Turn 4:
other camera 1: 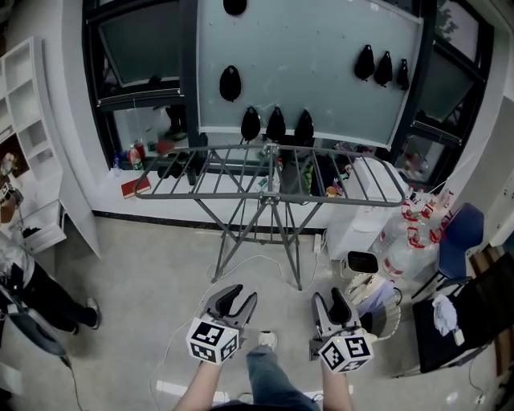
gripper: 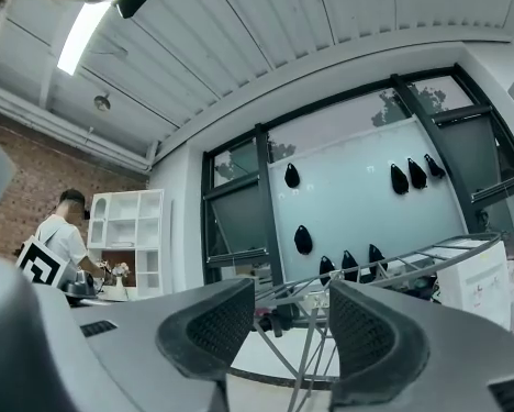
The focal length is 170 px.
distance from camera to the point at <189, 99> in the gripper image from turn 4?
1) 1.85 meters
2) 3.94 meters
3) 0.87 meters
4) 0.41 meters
1
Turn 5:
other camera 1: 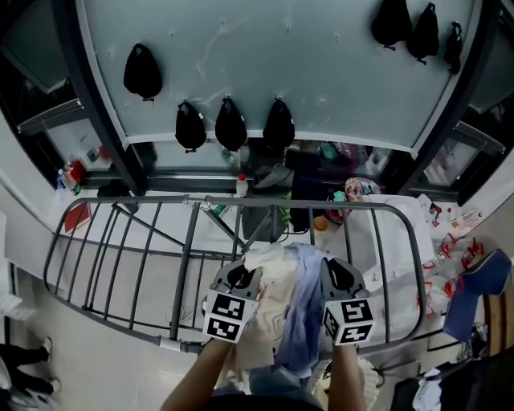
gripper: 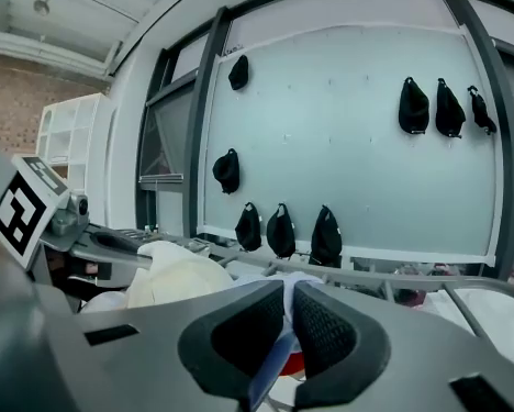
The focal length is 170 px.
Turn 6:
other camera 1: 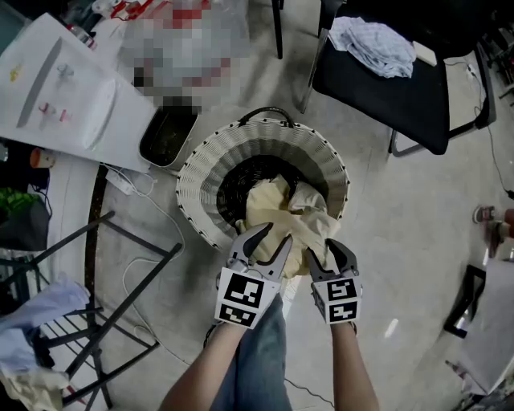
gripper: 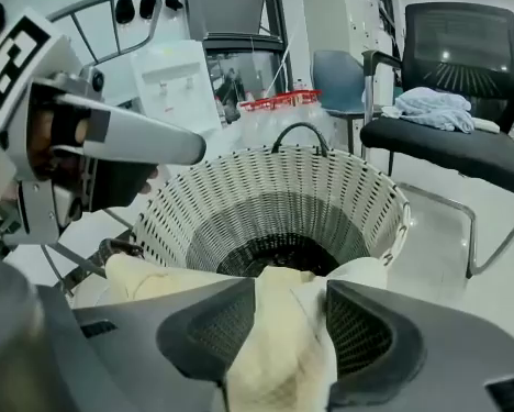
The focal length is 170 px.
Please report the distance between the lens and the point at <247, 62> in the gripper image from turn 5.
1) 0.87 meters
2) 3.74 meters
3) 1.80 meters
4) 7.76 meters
1
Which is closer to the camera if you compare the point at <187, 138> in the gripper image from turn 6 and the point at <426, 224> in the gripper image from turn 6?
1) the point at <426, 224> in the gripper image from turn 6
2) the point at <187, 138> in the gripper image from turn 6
2
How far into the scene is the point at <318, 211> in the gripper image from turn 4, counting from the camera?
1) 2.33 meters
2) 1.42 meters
2
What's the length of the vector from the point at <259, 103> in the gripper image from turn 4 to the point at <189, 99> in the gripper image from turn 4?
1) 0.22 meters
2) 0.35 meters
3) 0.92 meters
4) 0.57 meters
3
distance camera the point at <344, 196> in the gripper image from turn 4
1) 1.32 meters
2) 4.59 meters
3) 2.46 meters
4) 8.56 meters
1
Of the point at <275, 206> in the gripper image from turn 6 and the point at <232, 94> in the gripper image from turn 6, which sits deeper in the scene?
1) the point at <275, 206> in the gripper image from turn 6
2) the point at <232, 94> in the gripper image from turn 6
2
